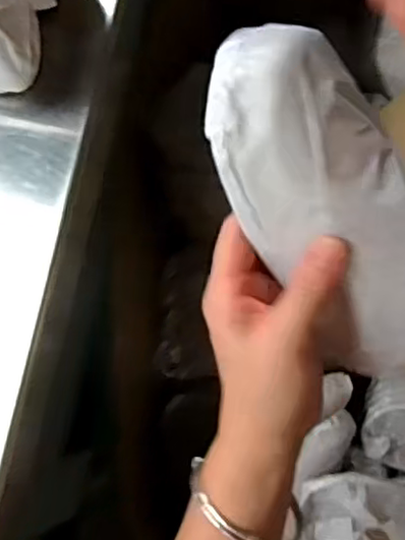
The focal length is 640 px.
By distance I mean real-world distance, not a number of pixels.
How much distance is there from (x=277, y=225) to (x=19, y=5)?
6.54 inches

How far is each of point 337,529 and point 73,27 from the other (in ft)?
1.47

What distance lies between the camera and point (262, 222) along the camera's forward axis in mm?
319

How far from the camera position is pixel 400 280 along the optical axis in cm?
31.9

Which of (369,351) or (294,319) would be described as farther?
(369,351)

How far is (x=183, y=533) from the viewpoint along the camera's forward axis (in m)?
0.34

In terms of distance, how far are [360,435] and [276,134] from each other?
391mm

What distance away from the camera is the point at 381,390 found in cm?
60.3

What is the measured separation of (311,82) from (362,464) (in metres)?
0.42

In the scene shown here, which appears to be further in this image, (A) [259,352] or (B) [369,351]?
(B) [369,351]

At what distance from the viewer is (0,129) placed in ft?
1.28

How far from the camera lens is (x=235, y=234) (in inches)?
12.89

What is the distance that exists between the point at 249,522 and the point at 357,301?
0.13 meters

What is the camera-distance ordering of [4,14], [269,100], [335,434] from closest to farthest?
[269,100] → [4,14] → [335,434]

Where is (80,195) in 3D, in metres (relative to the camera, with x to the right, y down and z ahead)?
(-0.070, -0.044, 0.399)

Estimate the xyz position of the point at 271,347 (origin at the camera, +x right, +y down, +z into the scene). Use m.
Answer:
(0.034, 0.038, 0.313)

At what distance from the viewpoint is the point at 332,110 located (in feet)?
0.97

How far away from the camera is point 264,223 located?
318 millimetres

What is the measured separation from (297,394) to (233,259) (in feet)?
0.25

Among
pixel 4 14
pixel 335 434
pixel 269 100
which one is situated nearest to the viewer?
pixel 269 100

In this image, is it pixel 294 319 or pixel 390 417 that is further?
pixel 390 417

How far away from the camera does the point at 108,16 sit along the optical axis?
0.40 meters

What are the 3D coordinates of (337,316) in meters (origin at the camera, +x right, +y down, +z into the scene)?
(0.075, 0.026, 0.348)
